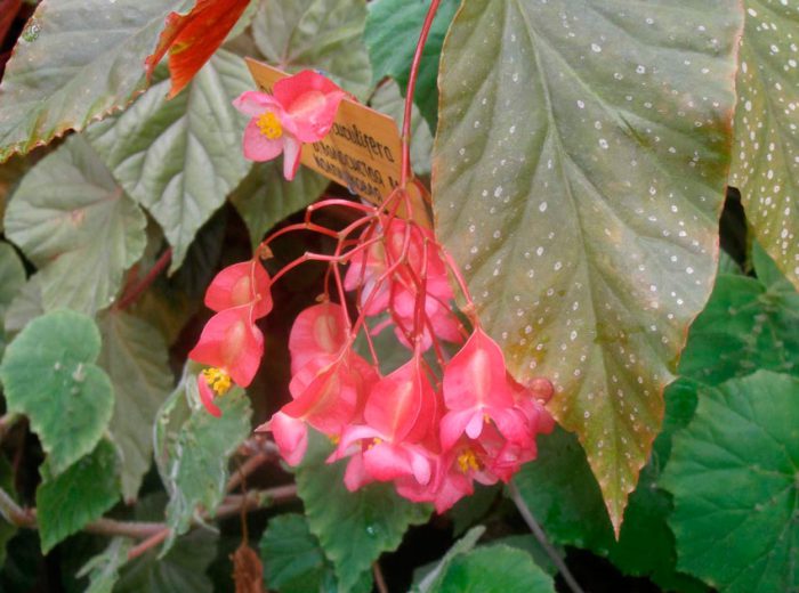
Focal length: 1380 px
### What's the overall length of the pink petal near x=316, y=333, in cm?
Somewhere around 3.1 cm.

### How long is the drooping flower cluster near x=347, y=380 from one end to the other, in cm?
It measures roughly 16.3 cm.

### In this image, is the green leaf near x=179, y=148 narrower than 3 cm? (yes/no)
no

